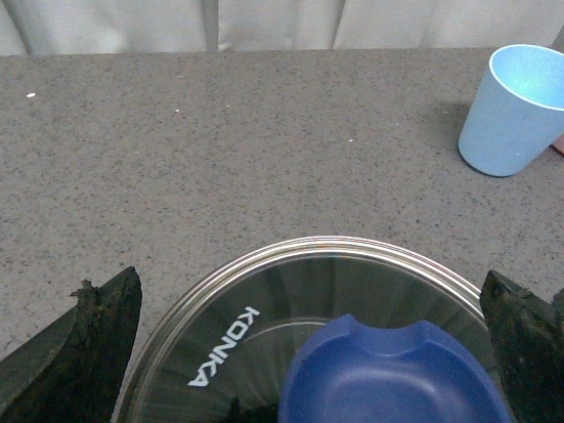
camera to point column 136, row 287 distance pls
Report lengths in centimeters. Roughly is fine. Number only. 10
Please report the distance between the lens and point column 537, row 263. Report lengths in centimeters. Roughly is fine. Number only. 30
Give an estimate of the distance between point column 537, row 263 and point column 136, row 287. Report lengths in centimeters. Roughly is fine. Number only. 30
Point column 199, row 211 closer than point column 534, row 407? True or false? False
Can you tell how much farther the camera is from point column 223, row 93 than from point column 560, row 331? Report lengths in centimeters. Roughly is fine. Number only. 31
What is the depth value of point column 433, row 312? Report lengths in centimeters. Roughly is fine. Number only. 18
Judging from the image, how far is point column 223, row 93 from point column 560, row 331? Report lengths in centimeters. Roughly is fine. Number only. 35
